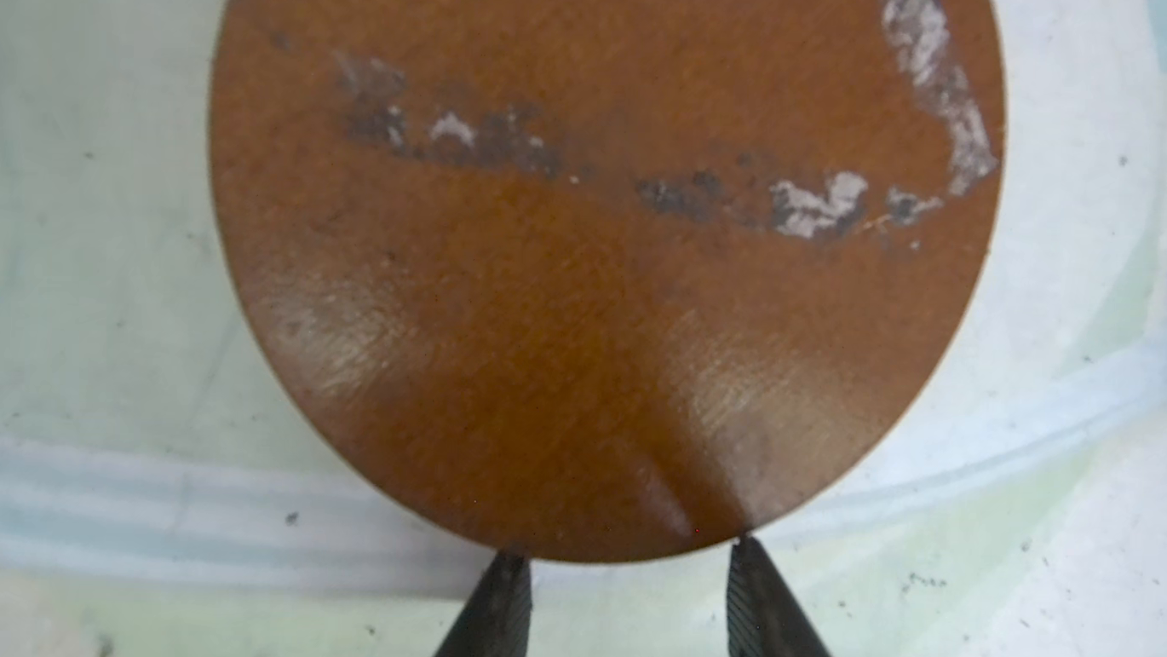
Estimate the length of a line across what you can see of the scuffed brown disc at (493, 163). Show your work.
True span: about 10.7 cm
Edge pixels: (211, 169), (998, 154)
Span in pixels = sqrt((998 - 211)^2 + (169 - 154)^2) = 787 px
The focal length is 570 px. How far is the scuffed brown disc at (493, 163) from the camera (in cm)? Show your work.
Distance from the camera = focal length * true span / span in pixels = 570 * 10.7 / 787 = 7.7 cm
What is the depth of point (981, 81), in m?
0.085
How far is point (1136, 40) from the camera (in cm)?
10.1
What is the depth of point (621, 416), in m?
0.084
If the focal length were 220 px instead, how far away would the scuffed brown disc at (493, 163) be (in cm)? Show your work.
Distance from the camera = focal length * true span / span in pixels = 220 * 10.7 / 787 = 3.0 cm
